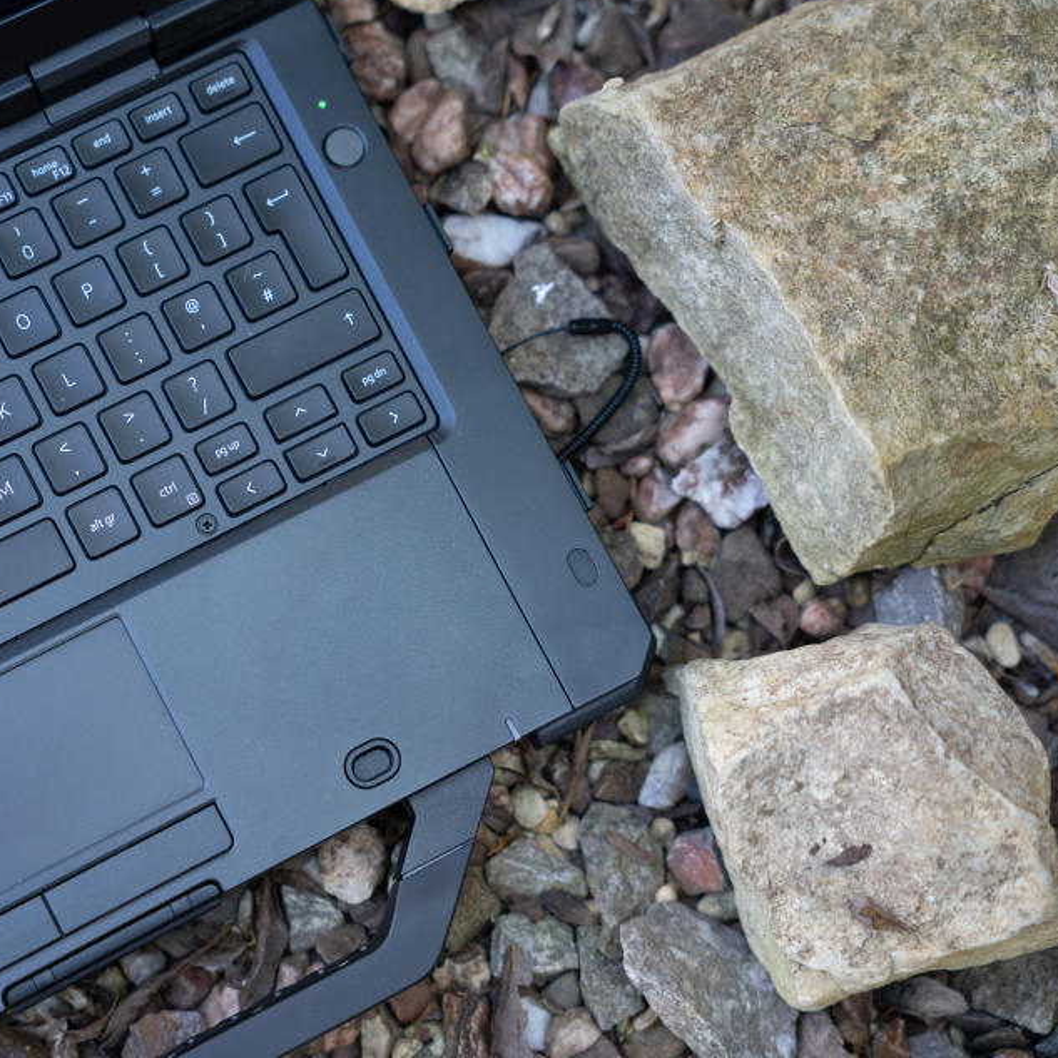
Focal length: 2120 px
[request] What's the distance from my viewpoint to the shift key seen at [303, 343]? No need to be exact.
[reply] 22 inches
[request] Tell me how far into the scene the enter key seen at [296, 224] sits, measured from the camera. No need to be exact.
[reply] 22 inches
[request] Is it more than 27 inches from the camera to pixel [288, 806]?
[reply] no
